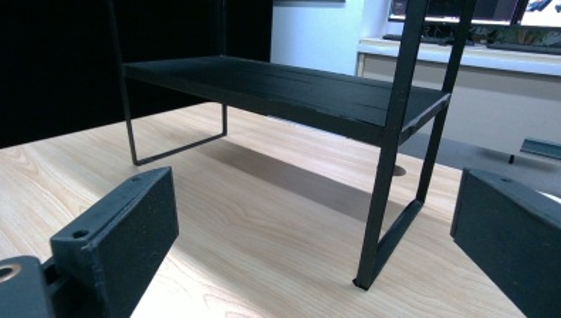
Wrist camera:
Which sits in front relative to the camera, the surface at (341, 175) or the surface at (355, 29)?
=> The surface at (341, 175)
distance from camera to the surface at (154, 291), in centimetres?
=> 31.6 cm
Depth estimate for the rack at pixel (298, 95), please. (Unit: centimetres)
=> 36.6 cm
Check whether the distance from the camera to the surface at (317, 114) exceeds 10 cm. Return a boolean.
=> True
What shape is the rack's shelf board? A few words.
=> Flat and rectangular
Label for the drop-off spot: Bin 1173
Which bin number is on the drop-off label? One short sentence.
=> The drop-off label says bin 1173.
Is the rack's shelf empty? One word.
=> Yes
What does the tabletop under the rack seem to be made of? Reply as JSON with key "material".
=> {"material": "wood"}
